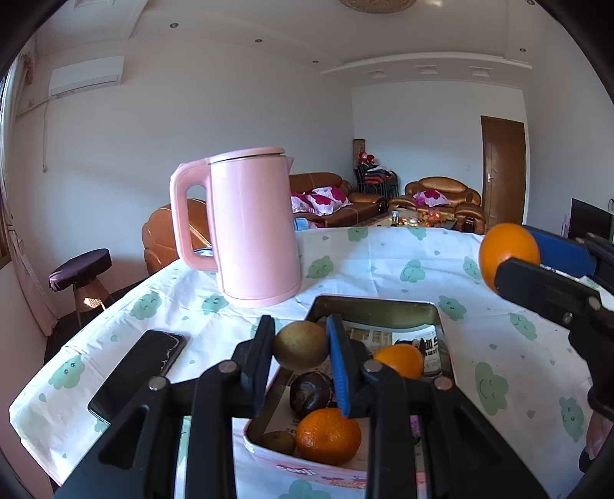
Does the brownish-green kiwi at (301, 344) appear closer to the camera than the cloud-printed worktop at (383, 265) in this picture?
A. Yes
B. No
A.
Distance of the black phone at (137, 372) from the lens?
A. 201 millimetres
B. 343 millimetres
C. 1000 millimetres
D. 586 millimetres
A.
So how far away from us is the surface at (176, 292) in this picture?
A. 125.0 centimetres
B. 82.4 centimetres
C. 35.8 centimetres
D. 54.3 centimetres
C.
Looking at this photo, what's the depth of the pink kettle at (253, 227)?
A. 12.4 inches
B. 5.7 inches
A.
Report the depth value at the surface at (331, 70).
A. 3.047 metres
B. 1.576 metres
A.
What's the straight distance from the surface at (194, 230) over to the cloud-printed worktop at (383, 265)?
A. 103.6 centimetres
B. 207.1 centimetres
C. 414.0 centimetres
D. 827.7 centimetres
A.
